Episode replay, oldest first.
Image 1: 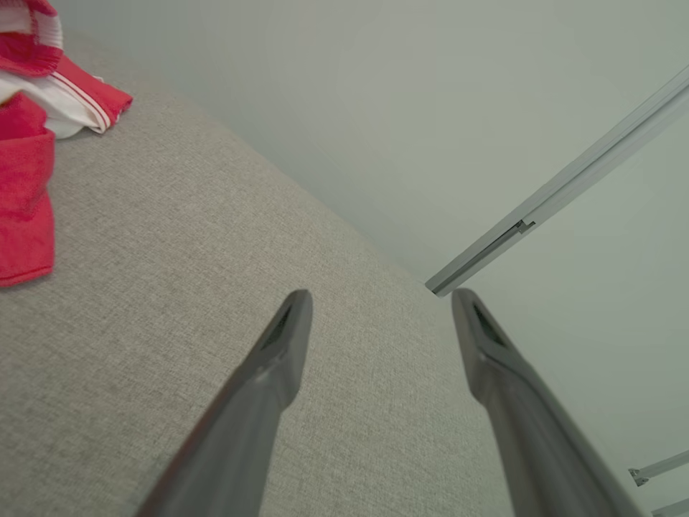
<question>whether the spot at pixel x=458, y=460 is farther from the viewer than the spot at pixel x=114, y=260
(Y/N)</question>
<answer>Y</answer>
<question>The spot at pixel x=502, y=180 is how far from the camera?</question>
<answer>Approximately 0.647 meters</answer>
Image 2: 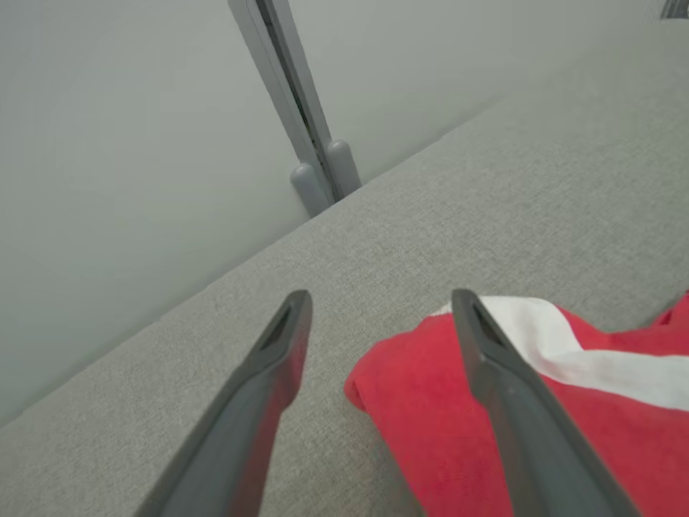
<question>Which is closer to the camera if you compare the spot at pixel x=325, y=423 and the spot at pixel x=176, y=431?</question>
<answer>The spot at pixel x=325, y=423</answer>
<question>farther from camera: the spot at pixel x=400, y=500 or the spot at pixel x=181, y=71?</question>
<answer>The spot at pixel x=181, y=71</answer>
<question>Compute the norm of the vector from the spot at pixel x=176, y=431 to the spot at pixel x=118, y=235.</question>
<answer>Approximately 0.347 meters</answer>
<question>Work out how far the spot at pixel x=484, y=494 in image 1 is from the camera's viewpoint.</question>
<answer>Approximately 0.250 meters</answer>
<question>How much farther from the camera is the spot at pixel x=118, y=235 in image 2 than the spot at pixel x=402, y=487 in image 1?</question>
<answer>0.265 meters</answer>
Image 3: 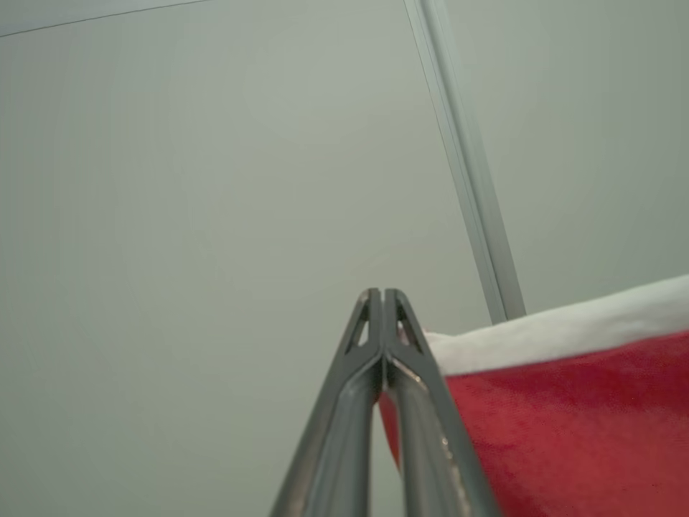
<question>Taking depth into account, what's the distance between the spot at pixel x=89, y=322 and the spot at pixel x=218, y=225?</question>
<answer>Approximately 0.219 meters</answer>
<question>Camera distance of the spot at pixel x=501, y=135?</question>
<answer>Approximately 0.559 meters</answer>
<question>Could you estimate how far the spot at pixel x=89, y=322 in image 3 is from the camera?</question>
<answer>Approximately 0.517 meters</answer>
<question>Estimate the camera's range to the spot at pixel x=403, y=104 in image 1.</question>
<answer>Approximately 0.612 meters</answer>
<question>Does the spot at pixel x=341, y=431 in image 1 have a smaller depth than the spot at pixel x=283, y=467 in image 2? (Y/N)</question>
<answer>N</answer>
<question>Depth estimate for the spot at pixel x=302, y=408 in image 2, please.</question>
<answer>Approximately 0.195 meters</answer>
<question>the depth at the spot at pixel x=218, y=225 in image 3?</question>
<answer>Approximately 0.537 meters</answer>
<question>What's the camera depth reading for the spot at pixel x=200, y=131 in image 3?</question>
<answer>Approximately 0.540 meters</answer>
